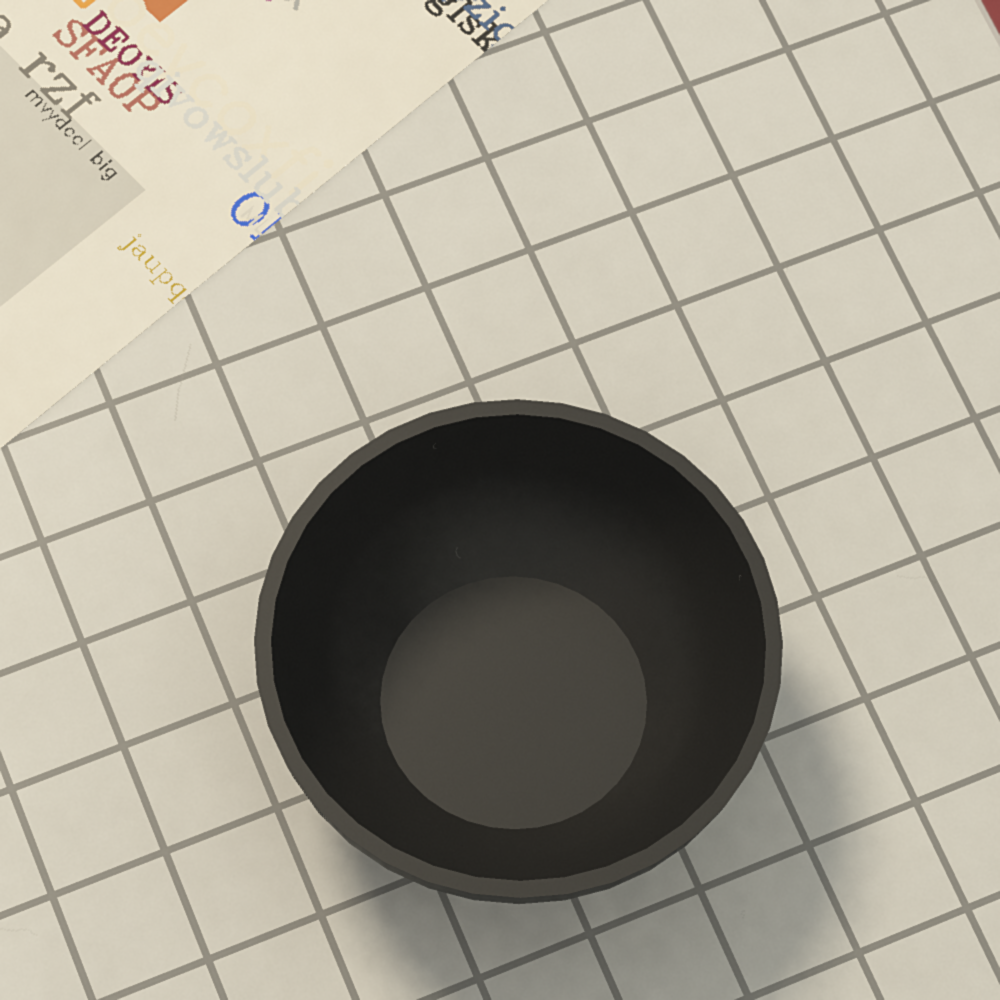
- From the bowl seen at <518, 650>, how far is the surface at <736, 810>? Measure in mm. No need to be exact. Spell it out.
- Fifty millimetres.
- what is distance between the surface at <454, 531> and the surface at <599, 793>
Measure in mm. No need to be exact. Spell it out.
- Fifty-six millimetres.
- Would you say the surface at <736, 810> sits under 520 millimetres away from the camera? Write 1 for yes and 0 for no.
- 0
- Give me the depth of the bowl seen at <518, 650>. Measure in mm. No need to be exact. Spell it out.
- Six hundred fifty-seven millimetres.
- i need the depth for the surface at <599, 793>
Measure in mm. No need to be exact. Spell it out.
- Six hundred forty-seven millimetres.
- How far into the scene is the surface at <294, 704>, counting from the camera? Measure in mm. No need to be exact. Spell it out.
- Six hundred thirty-three millimetres.
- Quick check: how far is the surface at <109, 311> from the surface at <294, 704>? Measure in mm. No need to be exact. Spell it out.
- Ninety-nine millimetres.
